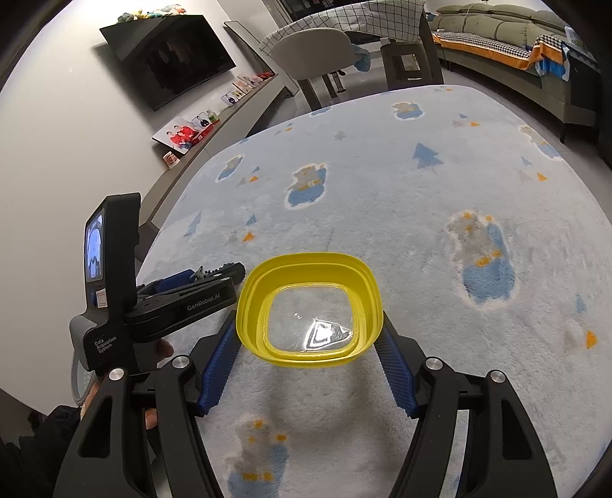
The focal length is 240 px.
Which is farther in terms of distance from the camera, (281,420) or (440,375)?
(281,420)

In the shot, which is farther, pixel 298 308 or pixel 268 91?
pixel 268 91

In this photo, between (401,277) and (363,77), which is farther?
(363,77)

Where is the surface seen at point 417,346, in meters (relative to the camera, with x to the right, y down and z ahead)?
(0.046, 0.035, 0.086)

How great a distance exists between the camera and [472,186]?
17.8 centimetres

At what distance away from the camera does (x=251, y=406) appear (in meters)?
0.151

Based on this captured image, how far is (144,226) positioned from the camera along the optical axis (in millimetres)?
715

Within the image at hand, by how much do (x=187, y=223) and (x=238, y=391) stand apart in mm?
308

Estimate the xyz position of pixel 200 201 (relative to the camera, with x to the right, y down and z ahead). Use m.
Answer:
(-0.200, -0.112, 0.398)

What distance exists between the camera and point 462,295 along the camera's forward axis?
0.135 m

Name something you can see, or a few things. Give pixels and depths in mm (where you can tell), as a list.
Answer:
- rug [420,191]: 202 mm
- yellow-rimmed clear plastic lid [309,308]

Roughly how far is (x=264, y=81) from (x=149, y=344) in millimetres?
2870

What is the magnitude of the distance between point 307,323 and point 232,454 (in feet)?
0.413

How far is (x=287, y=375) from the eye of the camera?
0.156 meters

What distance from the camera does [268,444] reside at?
12.8cm

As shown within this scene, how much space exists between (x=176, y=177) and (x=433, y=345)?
1061 mm

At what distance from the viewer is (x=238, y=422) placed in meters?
0.146

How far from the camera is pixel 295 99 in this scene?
242.4 cm
